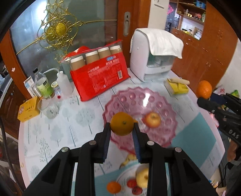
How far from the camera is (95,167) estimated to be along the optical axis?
0.255 meters

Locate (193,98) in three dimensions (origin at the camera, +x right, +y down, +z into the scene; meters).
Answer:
(0.477, -0.022, 0.463)

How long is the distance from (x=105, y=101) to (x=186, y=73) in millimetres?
1948

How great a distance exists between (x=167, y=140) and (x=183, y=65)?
1.960 meters

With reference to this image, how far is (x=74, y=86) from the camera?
1.577 ft

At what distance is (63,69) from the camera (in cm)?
44.7

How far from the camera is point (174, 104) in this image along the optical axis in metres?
0.430

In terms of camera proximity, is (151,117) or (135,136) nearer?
(135,136)

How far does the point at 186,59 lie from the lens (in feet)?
4.527

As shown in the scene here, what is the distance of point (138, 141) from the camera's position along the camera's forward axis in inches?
3.30

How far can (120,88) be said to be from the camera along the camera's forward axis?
1.575 feet

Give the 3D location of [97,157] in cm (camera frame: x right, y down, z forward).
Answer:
(-1.9, 4.6, 6.6)

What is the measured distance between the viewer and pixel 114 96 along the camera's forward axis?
1.178 feet

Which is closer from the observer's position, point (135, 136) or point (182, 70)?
point (135, 136)

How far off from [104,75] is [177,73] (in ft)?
6.618

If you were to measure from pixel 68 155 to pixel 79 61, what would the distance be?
13.68 inches
